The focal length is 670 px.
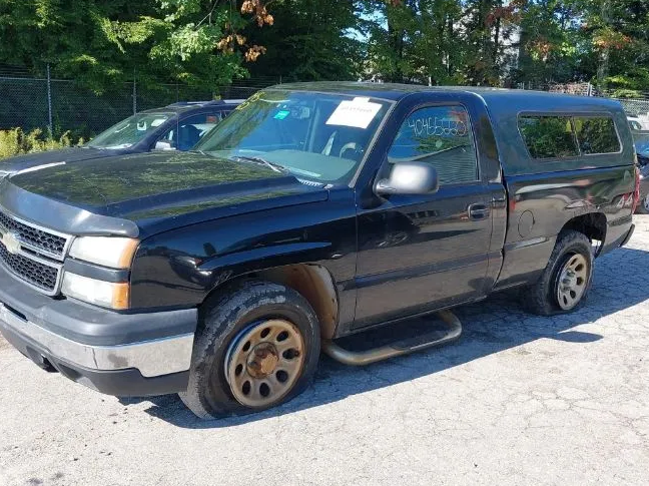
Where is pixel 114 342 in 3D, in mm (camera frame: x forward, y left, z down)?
(3305, 1029, 487)

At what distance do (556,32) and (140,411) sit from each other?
1170 inches

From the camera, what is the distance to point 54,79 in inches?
658

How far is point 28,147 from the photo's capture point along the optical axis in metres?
15.3

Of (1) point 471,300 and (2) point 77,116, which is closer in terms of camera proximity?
(1) point 471,300

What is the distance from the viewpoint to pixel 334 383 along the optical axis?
4518 mm

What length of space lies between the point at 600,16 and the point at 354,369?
31.2 m

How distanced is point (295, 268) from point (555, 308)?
3.09m

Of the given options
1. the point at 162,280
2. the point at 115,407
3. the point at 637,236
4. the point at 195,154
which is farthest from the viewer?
the point at 637,236

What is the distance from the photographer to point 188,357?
355cm

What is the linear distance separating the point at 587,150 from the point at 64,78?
47.1 feet

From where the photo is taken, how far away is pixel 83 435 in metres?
3.71

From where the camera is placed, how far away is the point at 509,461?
361cm

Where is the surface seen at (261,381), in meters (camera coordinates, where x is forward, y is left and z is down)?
(3.98, 0.37, 0.82)

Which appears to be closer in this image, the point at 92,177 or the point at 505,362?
the point at 92,177

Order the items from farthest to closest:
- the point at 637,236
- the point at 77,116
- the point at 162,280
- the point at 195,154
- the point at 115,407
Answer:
the point at 77,116 → the point at 637,236 → the point at 195,154 → the point at 115,407 → the point at 162,280

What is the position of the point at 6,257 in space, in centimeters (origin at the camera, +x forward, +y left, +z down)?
(411, 193, 9)

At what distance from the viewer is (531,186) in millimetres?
5357

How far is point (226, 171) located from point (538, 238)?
108 inches

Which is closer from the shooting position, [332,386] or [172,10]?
[332,386]

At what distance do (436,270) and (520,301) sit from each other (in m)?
1.80

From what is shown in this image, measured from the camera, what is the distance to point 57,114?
55.4 feet

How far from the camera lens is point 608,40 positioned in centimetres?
3012
